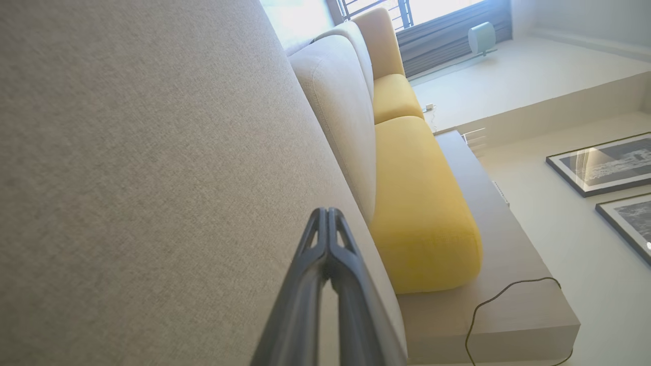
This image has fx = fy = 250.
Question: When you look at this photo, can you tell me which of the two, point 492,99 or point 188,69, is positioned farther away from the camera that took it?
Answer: point 492,99

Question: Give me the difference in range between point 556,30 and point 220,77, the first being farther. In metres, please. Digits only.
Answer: 2.470

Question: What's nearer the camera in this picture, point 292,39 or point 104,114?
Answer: point 104,114

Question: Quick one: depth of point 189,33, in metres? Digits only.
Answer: 0.199

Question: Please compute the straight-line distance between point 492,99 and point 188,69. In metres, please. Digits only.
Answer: 2.499

